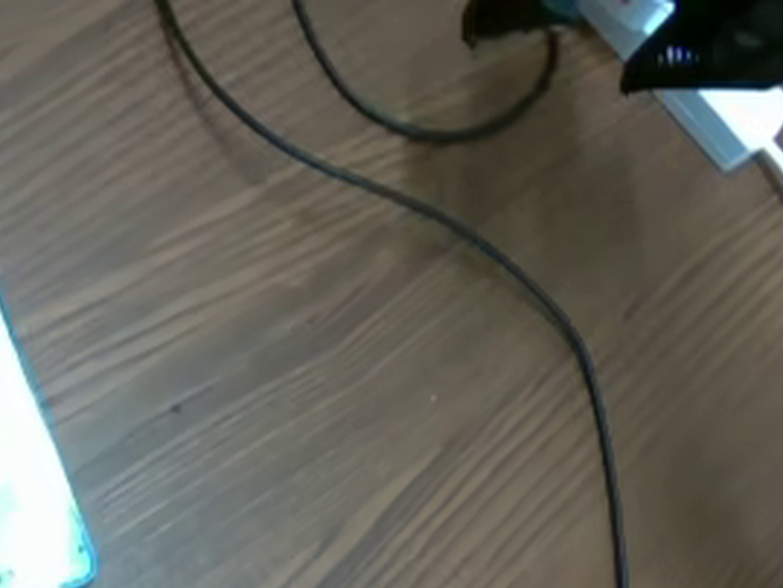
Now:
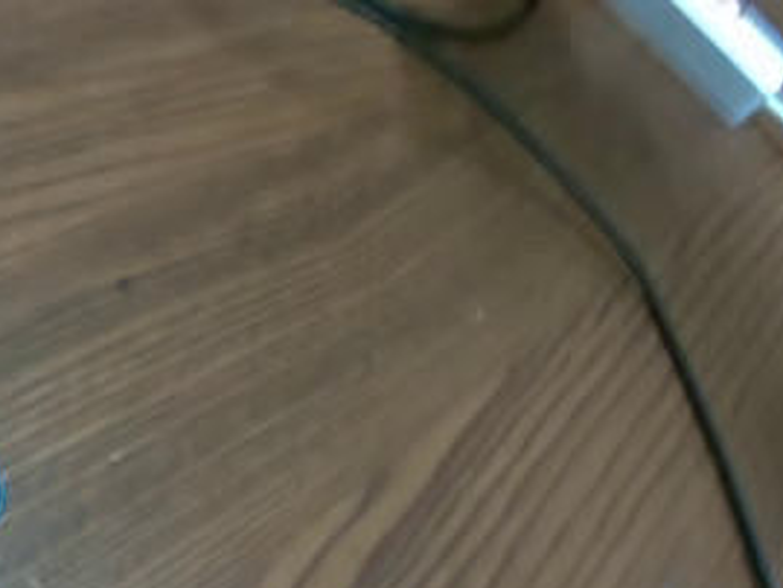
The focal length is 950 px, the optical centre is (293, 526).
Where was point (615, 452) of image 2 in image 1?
[523, 497]
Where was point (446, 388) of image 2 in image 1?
[395, 460]
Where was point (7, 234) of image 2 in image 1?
[105, 383]
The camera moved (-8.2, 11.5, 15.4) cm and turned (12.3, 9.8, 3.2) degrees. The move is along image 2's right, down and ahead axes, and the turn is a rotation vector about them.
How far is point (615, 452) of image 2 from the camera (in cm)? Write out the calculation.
Same point in image 1: (523, 497)
Lens distortion: small
Corrected for the turn = (523, 497) rotated by (-12.3, -9.8, -3.2) degrees = (362, 693)
Shift in x = 362 − 615 = -253 px
Pixels from centre = 362 − 293 = 69 px
Depth = (focal length × move right − pixels from centre × move ahead) ÷ shift = (950 × (-8.2) − 69 × 15.4) ÷ (-253) = (-7790 − 1062.6) ÷ (-253) = -8852.6 ÷ (-253) = 35.0 cm
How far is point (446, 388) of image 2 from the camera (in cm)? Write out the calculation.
Same point in image 1: (395, 460)
Lens distortion: small
Corrected for the turn = (395, 460) rotated by (-12.3, -9.8, -3.2) degrees = (234, 664)
Shift in y = 664 − 388 = 276 px
Pixels from centre = 664 − 526 = 138 px
Depth = (focal length × move down − pixels from centre × move ahead) ÷ shift = (950 × 11.5 − 138 × 15.4) ÷ 276 = (10925 − 2125.2) ÷ 276 = 8799.8 ÷ 276 = 31.9 cm
